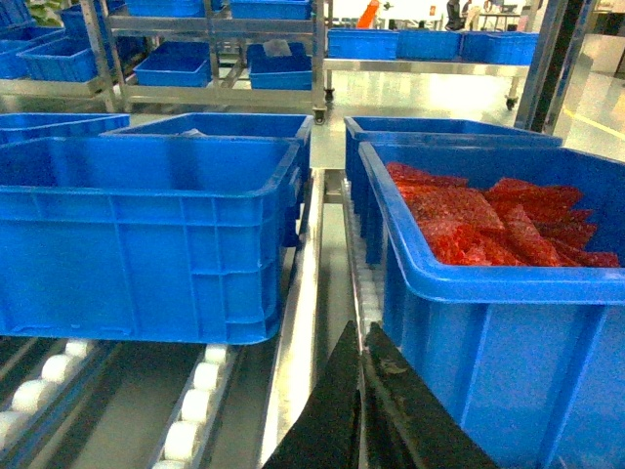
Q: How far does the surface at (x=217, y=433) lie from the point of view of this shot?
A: 35.1 centimetres
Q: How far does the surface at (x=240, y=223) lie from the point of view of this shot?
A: 34.7 centimetres
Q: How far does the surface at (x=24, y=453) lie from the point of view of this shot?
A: 32.2 centimetres
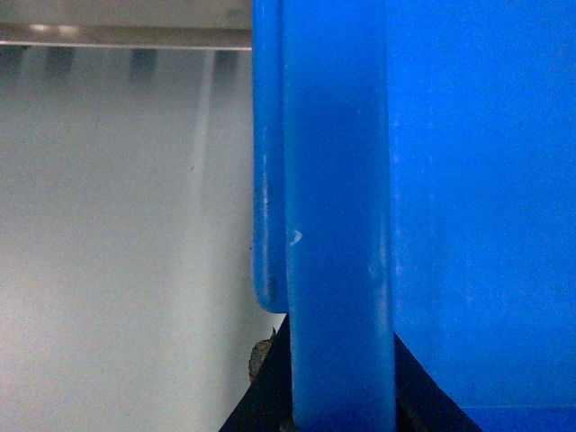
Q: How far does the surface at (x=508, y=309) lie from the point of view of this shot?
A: 21.2 centimetres
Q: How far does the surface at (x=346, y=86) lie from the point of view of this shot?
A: 6.2 centimetres
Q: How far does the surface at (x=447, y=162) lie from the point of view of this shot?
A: 21.9 centimetres
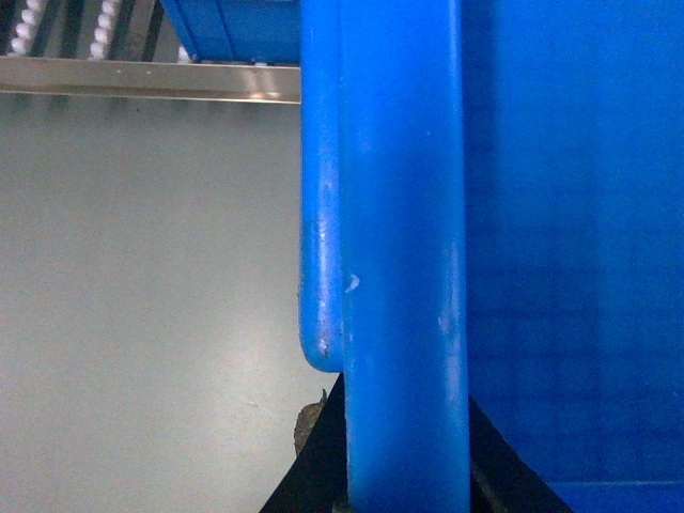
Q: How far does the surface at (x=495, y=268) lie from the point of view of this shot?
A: 21.5 centimetres
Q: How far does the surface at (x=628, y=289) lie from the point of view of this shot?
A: 21.8 centimetres
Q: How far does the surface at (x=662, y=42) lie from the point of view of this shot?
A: 22.8 centimetres
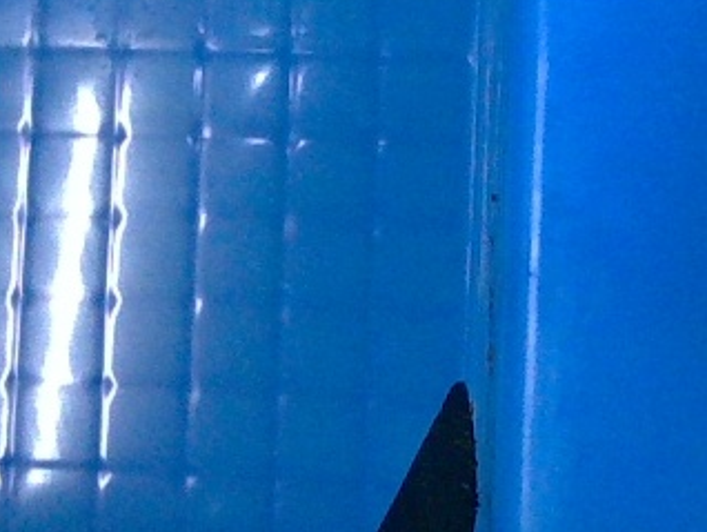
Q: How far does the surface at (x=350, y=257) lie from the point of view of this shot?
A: 21.5 centimetres
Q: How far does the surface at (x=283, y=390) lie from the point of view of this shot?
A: 21.9 centimetres
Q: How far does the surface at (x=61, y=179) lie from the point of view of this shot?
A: 22.3 centimetres
